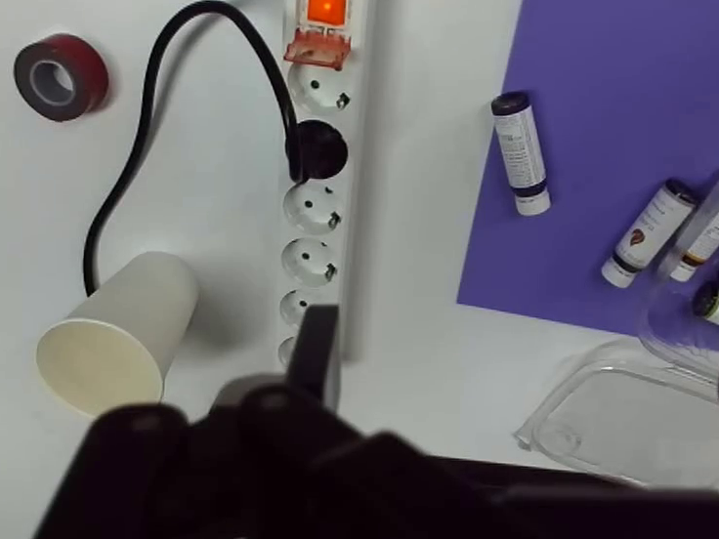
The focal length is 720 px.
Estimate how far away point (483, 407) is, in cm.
59.1
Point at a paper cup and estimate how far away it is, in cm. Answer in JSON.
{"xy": [113, 339], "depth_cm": 45.9}
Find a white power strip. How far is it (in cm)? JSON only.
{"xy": [329, 220], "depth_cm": 48.8}
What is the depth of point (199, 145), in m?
0.499
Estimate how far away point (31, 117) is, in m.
0.503
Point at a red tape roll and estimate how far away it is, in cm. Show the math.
Location: (60, 78)
Endpoints: (20, 94), (104, 61)
Size in pixels = √((104 − 20)² + (94 − 61)²) = 90 px
True size ≈ 5.7 cm
Depth = focal length × true size / size in pixels = 720 × 5.7 / 90 = 45.6 cm
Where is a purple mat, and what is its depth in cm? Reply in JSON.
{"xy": [653, 56], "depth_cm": 43.1}
